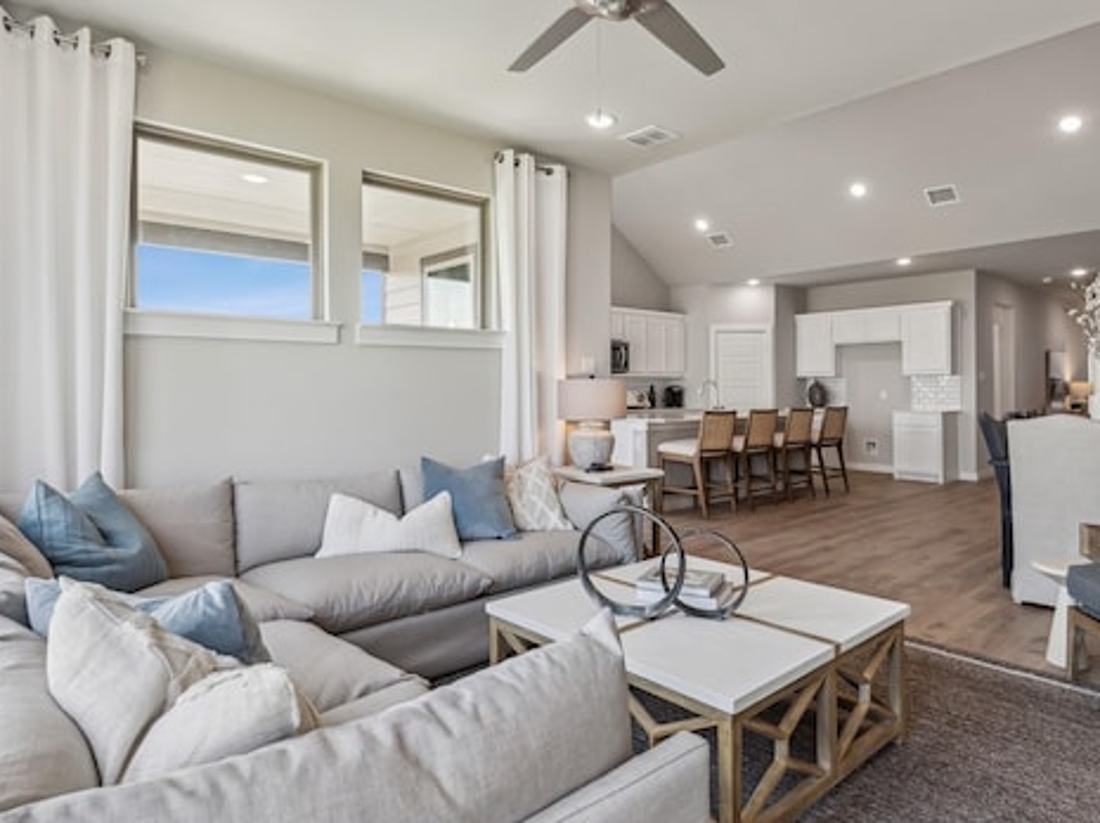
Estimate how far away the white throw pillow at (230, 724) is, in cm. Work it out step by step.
Edge pixels: (119, 780), (316, 724)
Physical size ≈ 25.7 cm
Size in the image = √((316 - 119)² + (780 - 724)²) = 205 px
Focal length ≈ 700 px
Depth = focal length × physical size / size in the image = 700 × 25.7 / 205 = 87.8 cm
